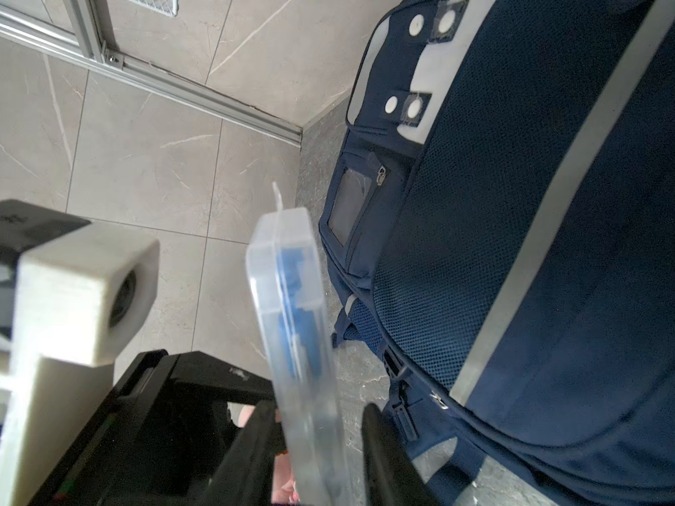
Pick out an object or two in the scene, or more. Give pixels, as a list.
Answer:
- case (293, 307)

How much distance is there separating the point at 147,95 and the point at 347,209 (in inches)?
20.93

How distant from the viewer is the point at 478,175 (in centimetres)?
18.6

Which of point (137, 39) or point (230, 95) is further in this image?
point (230, 95)

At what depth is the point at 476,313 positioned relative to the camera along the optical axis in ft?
0.545

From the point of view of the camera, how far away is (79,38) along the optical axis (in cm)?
44.5

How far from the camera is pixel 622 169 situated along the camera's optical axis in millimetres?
132

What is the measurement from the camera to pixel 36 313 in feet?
0.189

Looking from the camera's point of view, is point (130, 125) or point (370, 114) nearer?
point (370, 114)

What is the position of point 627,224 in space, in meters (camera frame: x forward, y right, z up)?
(0.128, 0.122, 0.011)

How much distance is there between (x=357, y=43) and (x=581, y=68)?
382 millimetres

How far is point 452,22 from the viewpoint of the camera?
9.02 inches

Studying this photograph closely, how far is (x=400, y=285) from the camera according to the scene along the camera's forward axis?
21.8cm

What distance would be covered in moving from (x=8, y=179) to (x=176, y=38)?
0.371 m

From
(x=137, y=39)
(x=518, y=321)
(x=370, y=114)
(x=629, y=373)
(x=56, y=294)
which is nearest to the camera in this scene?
(x=56, y=294)

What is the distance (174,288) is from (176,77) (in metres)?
0.420

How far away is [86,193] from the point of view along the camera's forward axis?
0.513 meters

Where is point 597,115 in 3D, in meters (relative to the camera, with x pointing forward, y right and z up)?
(0.142, 0.122, 0.061)
